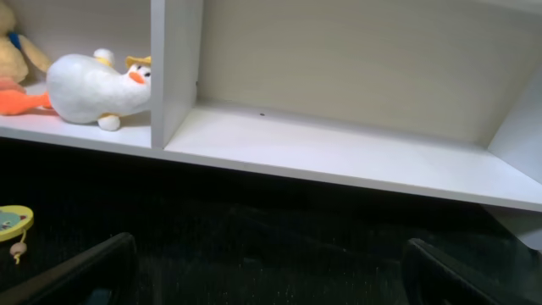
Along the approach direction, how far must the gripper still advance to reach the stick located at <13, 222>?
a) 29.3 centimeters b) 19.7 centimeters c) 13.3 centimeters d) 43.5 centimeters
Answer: c)
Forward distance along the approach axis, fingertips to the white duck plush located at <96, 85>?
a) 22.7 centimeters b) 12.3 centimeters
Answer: a)
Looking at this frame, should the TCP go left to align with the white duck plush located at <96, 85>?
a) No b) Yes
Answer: b)
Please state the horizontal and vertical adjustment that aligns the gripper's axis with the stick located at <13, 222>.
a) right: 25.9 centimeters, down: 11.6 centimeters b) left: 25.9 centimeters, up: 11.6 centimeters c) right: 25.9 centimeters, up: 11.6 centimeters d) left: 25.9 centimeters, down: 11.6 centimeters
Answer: d)
